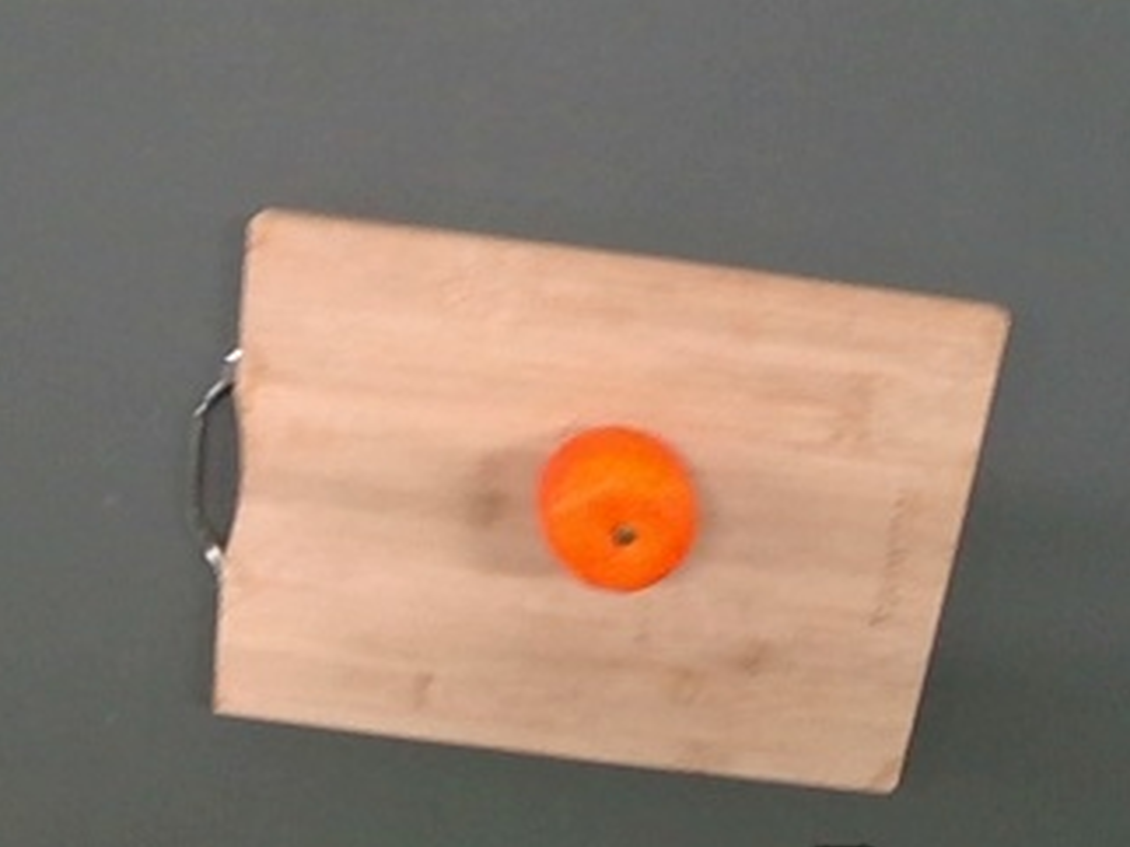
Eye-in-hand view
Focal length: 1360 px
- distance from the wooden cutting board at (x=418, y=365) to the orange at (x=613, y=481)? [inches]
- ~4.1 in
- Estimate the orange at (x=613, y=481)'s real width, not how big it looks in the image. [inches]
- ~2.5 in
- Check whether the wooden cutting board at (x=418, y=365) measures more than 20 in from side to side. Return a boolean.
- false
